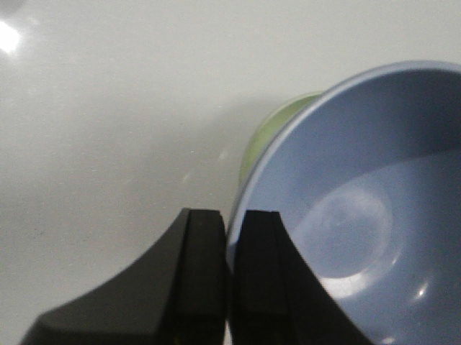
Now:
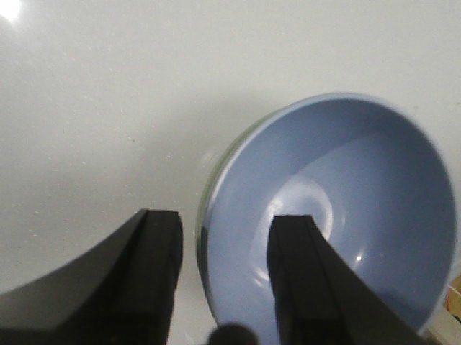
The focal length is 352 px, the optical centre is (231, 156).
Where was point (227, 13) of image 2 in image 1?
[248, 35]
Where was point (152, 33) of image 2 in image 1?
[195, 48]
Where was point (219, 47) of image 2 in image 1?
[242, 59]
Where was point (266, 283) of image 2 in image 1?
hidden
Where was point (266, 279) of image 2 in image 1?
hidden
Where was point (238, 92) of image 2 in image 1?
[256, 91]
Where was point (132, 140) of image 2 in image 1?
[179, 124]
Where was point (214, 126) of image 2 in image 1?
[238, 116]
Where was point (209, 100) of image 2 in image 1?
[235, 97]
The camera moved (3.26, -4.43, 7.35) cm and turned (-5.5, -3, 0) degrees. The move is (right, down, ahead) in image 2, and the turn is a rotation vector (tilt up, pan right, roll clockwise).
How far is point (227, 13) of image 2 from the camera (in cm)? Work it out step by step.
Same point in image 1: (248, 35)
Lens distortion: small
Corrected for the turn = (248, 35) rotated by (5.5, 3, 0) degrees = (268, -5)
Shift in x = 268 - 227 = 41 px
Pixels from centre = 268 - 231 = 37 px
Depth = (focal length × move right - pixels from centre × move ahead) / shift = (352 × 3.26 - 37 × 7.35) / 41 = (1147.52 - 271.95) / 41 = 875.57 / 41 = 21.4 cm
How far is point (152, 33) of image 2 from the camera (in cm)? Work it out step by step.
Same point in image 1: (195, 48)
Lens distortion: small
Corrected for the turn = (195, 48) rotated by (5.5, 3, 0) degrees = (213, 10)
Shift in x = 213 - 152 = 61 px
Pixels from centre = 213 - 231 = -18 px
Depth = (focal length × move right - pixels from centre × move ahead) / shift = (352 × 3.26 - (-18) × 7.35) / 61 = (1147.52 - (-132.3)) / 61 = 1279.82 / 61 = 21.0 cm
